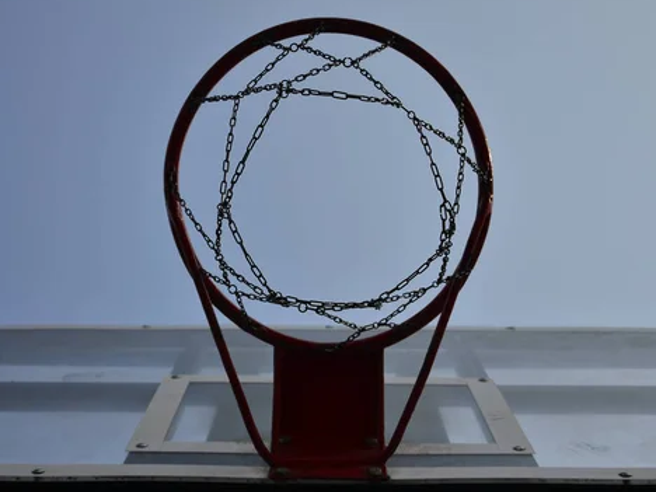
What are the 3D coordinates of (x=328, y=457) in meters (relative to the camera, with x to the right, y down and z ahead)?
(0.00, 0.56, 2.43)

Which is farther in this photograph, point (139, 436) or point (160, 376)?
point (160, 376)

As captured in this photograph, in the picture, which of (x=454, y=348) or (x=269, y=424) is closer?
(x=269, y=424)

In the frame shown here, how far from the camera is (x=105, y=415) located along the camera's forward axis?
2719mm

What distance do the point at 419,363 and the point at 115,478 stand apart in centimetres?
121

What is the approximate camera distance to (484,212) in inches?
92.9

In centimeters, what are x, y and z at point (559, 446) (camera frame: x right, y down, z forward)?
(65, 56, 255)

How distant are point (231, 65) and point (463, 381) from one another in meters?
1.24

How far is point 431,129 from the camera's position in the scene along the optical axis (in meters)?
2.35

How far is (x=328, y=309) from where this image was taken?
2.34 m

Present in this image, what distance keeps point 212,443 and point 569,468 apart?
3.12 ft

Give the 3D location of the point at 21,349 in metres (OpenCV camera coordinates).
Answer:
(-1.09, 0.37, 3.24)

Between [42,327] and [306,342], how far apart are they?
4.20 feet

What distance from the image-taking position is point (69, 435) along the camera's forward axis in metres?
2.59

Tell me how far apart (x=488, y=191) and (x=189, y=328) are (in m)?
1.40

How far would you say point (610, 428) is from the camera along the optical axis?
2.70m

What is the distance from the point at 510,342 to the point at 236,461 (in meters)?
1.26

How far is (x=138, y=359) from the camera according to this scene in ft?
10.3

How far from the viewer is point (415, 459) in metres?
2.44

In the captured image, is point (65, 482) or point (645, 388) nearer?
point (65, 482)

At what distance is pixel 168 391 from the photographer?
2.81m
